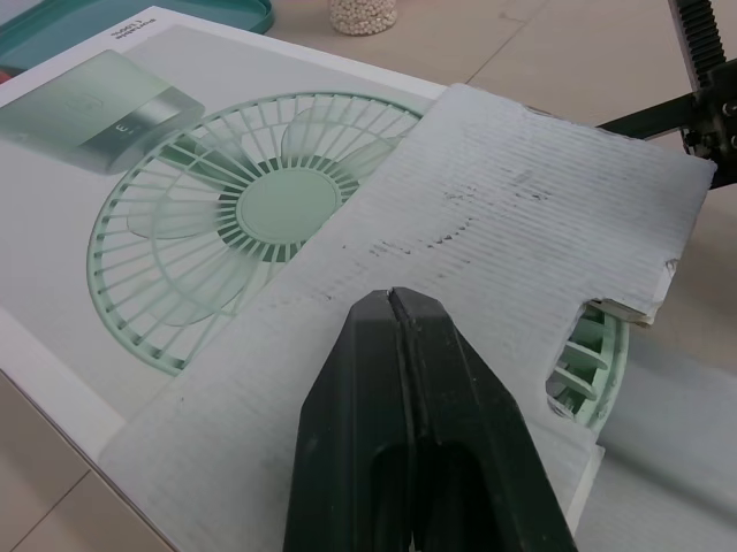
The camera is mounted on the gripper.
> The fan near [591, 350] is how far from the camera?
Around 10.8 centimetres.
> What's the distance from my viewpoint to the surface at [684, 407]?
It's roughly 17.3 centimetres from the lens.
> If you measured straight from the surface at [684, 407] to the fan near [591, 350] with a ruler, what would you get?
It comes to 10.0 centimetres.
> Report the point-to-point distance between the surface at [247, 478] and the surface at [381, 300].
Around 4.4 centimetres, point to point.
